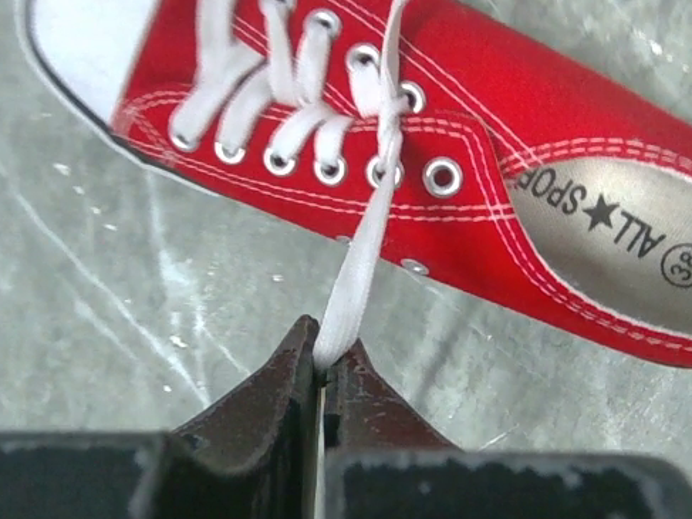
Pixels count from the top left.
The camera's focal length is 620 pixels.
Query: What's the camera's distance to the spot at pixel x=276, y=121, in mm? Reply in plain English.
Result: Its depth is about 173 mm.
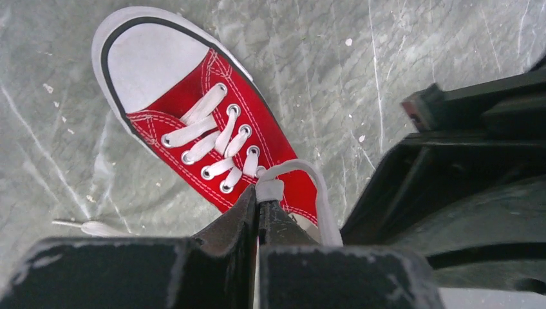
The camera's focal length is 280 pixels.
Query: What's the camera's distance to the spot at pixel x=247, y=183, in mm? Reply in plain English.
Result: Its depth is about 198 mm.
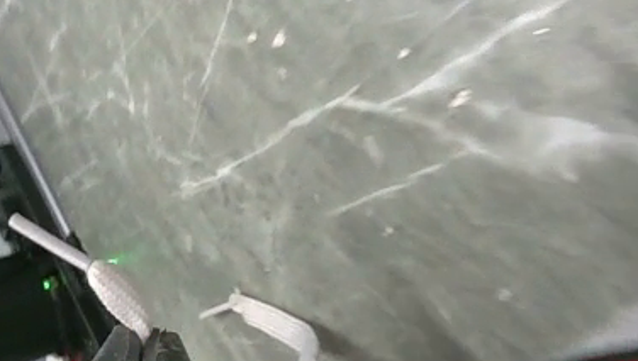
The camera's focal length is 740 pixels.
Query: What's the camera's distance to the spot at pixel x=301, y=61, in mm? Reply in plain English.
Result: Its depth is about 227 mm.
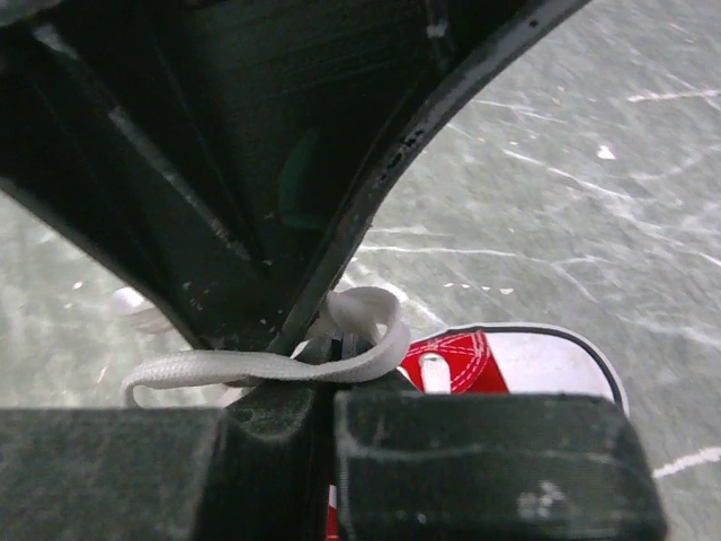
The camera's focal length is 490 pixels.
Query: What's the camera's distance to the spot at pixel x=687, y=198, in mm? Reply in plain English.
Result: Its depth is about 301 mm.
